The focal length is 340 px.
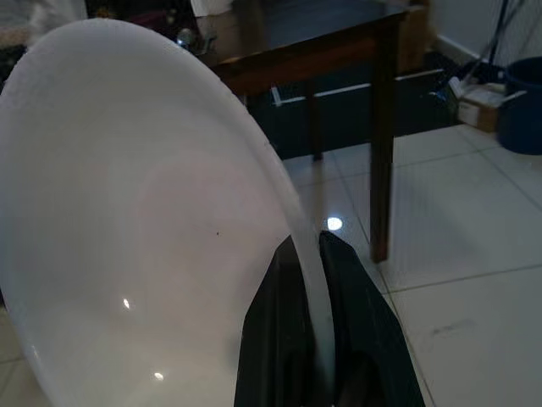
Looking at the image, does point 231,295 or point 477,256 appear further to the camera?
point 477,256

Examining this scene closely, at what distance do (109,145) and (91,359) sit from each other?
0.305 feet

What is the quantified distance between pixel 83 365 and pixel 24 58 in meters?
0.121

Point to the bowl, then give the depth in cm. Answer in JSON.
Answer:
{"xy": [144, 211], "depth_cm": 13.6}

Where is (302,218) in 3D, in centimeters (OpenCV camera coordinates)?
(0.7, 0.4, 7.0)

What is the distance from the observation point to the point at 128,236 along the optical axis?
14.3 centimetres

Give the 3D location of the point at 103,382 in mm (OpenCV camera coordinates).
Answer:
(-70, 77, 143)

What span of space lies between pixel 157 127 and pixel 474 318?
0.929 meters

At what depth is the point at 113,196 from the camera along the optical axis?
0.137m

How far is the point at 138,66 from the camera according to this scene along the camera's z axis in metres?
0.083

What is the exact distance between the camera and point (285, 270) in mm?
75

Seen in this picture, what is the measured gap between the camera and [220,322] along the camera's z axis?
0.131 meters

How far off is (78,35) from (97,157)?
5.4 cm

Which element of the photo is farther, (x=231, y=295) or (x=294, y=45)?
(x=294, y=45)

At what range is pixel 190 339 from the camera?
139mm

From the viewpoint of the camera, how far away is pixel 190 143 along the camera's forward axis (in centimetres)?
11.1

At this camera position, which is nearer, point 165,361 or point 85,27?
point 85,27

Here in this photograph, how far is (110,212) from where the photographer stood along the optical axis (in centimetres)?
14.1
